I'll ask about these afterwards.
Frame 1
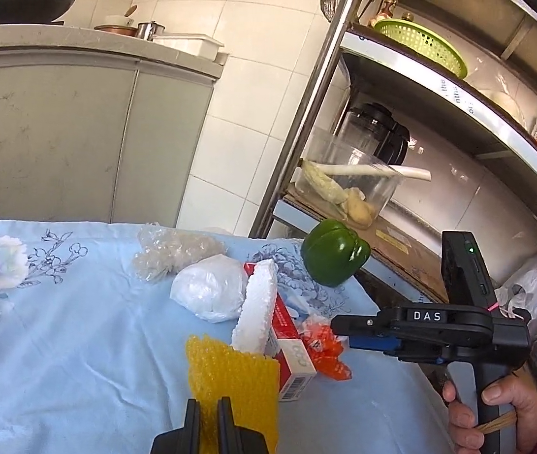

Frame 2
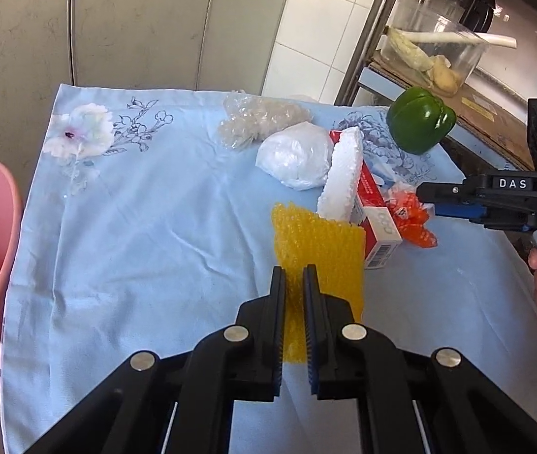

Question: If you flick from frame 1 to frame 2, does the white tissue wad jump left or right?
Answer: Right

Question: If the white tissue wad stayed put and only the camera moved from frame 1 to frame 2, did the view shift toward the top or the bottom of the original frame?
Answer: The bottom

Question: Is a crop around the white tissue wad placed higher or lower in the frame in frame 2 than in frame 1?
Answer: Higher

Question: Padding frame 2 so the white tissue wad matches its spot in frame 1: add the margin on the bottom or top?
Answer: Top

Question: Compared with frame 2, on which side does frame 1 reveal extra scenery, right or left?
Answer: Right

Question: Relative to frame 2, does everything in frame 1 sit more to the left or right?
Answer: Left

